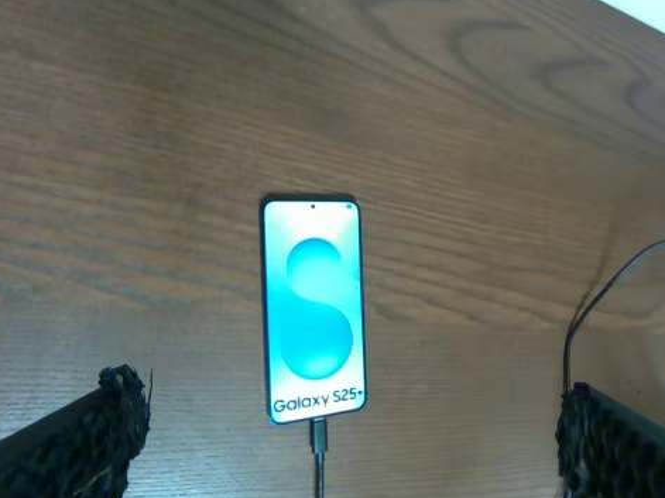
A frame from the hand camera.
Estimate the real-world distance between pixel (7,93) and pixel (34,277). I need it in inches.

Straight line: 4.2 in.

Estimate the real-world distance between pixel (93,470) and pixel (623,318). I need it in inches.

Straight line: 20.8 in.

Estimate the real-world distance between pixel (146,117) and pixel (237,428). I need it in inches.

Straight line: 8.5 in.

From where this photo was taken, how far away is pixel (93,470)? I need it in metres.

It's 0.087 m away.

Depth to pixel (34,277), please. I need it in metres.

The depth is 0.273 m.

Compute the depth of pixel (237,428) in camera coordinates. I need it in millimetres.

Depth: 316 mm.

